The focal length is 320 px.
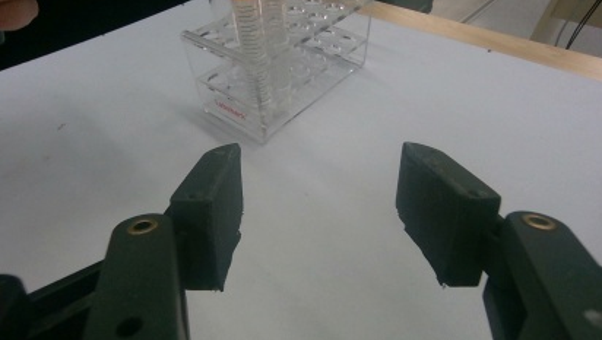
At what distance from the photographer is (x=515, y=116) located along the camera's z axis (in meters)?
0.277

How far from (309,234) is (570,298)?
15.9cm

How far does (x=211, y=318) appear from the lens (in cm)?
17.1

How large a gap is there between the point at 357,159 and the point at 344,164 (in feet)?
0.037

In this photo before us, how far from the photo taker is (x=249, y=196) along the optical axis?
0.226m

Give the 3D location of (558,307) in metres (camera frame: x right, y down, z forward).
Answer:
(0.040, 0.021, 0.050)

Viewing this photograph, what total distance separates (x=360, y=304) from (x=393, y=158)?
11.7 cm

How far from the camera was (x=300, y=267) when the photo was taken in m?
0.189

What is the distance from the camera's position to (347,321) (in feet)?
0.552

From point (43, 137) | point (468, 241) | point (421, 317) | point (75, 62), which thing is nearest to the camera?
point (468, 241)

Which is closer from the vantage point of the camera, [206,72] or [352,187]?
[352,187]

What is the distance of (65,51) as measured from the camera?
14.92 inches

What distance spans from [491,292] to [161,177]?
0.226 metres

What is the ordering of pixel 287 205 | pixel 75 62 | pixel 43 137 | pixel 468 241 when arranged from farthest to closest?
pixel 75 62 → pixel 43 137 → pixel 287 205 → pixel 468 241

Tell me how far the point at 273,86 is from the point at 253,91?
1.10 inches

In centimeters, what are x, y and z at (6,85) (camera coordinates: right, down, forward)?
(-31.2, -9.0, 33.2)

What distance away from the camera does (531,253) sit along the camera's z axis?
61 millimetres

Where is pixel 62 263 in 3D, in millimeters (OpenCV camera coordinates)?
(-149, 58, 194)

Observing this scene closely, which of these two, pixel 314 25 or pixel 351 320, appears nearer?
pixel 351 320

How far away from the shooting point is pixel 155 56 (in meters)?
0.365

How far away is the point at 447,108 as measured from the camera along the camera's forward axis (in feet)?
0.937

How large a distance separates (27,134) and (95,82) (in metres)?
0.086

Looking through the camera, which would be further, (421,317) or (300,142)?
(300,142)
